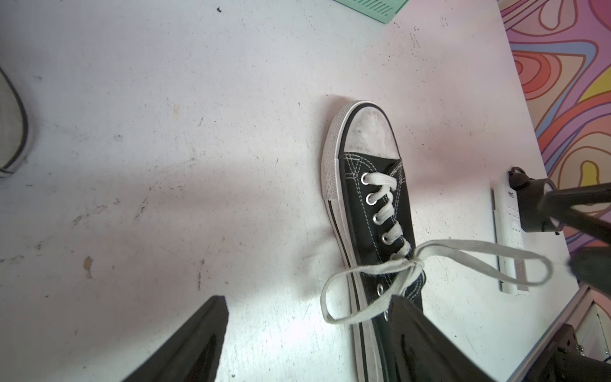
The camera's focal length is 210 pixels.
Query: Suppose each object is pasted where the other one was. Is the sneaker at column 361, row 166 now to the left or right of the white remote at column 508, row 226?
Result: right
Query: Suppose the white remote at column 508, row 226 and the sneaker at column 361, row 166 swapped spots. In the image, which side of the white remote at column 508, row 226 would the sneaker at column 361, row 166 then be on: left or right?
Result: right
